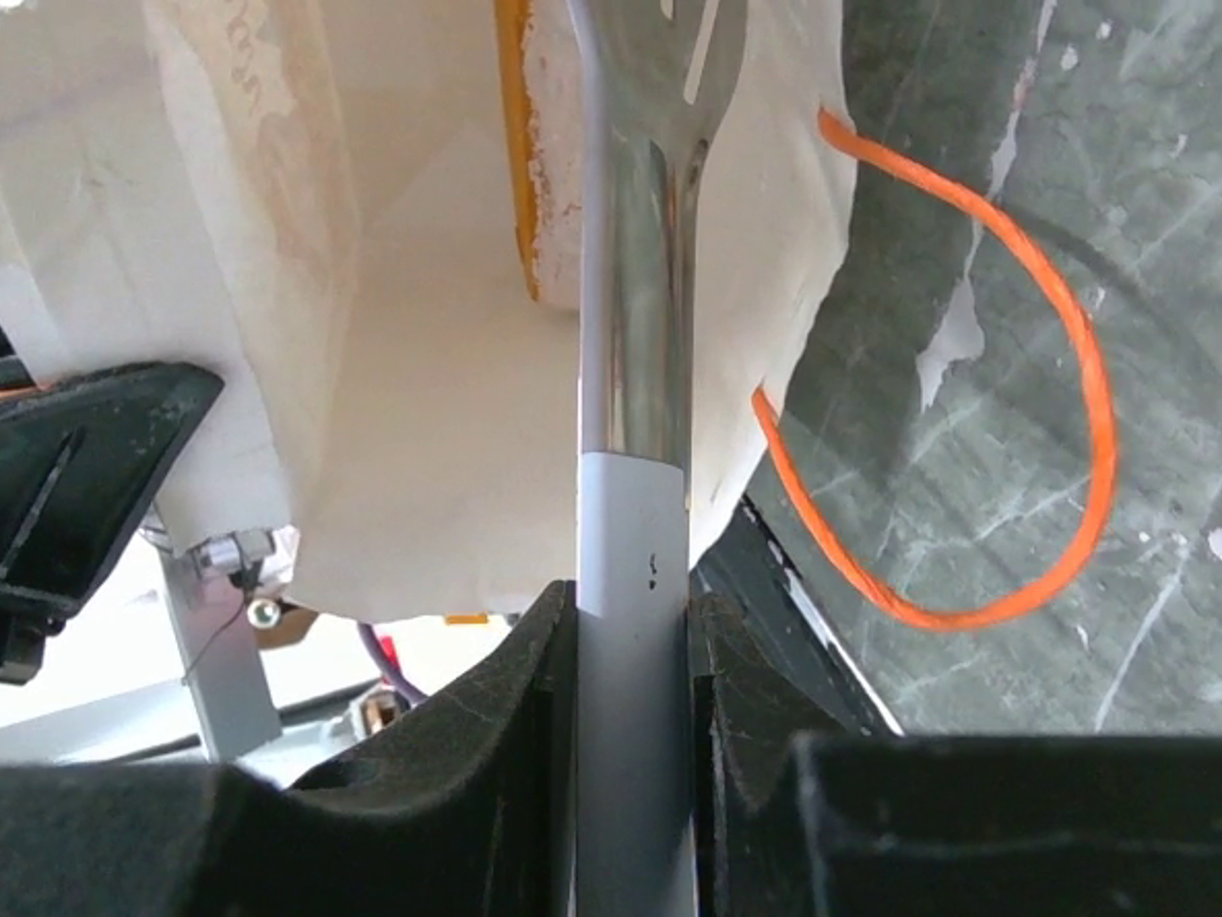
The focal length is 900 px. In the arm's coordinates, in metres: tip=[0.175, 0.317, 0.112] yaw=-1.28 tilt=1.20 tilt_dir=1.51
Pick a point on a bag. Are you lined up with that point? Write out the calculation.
Bag: pixel (242, 205)
Spot straight below the gripper: (1109, 484)
Offset right in the image: about -0.136 m
Offset up in the image: about 0.040 m
Image right, in the arm's axes = (cos(yaw), sin(yaw)) = (cos(-1.28), sin(-1.28)) = (0.287, -0.958)
Image up, in the arm's axes = (-sin(yaw), cos(yaw)) = (0.958, 0.287)
Move = offset right * image right + offset up * image up = -0.136 * (0.287, -0.958) + 0.040 * (0.958, 0.287) = (-0.001, 0.142) m
Target = tip + move = (0.175, 0.317) + (-0.001, 0.142) = (0.174, 0.459) m
Distance to move = sqrt((-0.001)^2 + 0.142^2) = 0.142 m
Lined up (within 0.02 m)? 0.142 >= 0.02, so no
